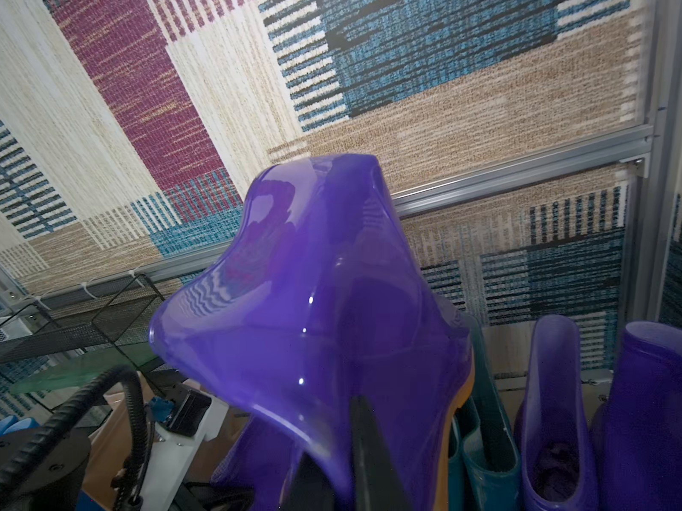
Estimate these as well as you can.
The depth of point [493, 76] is 353 millimetres.
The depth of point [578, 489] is 185 millimetres.
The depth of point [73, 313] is 633 millimetres.
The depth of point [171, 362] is 93 millimetres.
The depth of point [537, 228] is 435 millimetres.
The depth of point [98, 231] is 559 millimetres.
